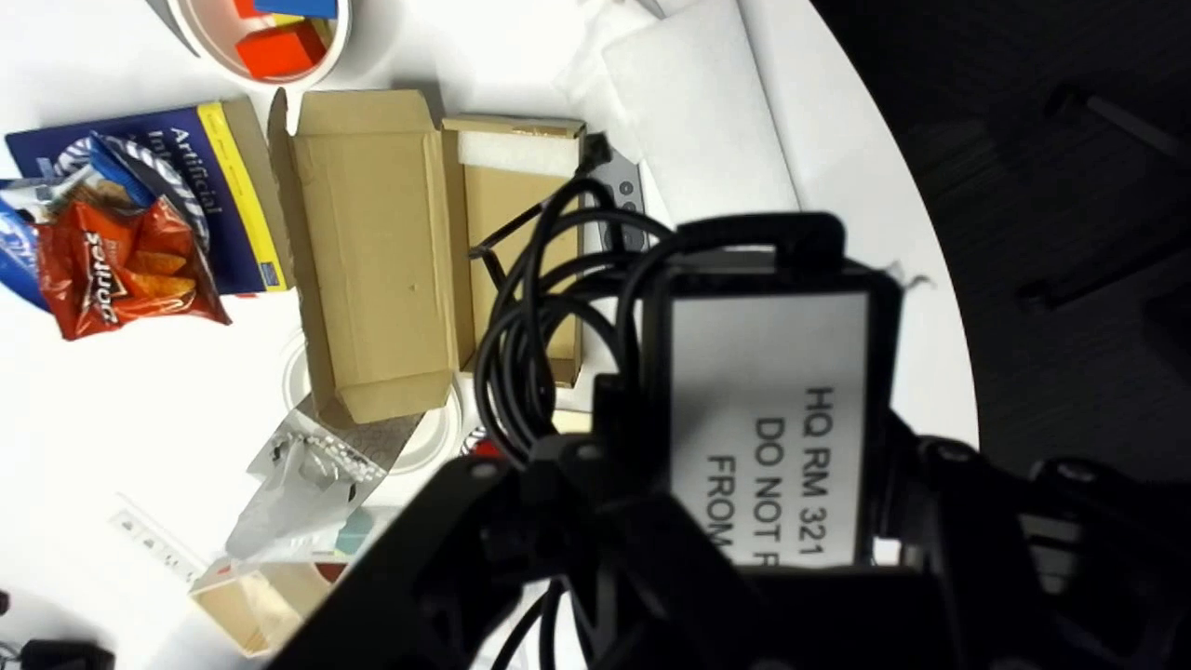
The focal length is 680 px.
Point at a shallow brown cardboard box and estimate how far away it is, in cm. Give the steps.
Location: (386, 207)
Opposite edges: (425, 102), (428, 408)
Size in the image = √((428 − 425)² + (408 − 102)²) = 306 px
True size ≈ 30.1 cm
Distance = focal length × true size ÷ size in the image = 680 × 30.1 ÷ 306 = 66.9 cm
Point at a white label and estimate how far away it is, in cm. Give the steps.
Location: (770, 352)
Opposite edges: (672, 427), (862, 430)
Size in the image = √((862 − 672)² + (430 − 427)²) = 190 px
True size ≈ 3.9 cm
Distance = focal length × true size ÷ size in the image = 680 × 3.9 ÷ 190 = 14.0 cm
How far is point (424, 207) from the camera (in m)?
0.625
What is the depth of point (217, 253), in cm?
69.3
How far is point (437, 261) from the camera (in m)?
0.650
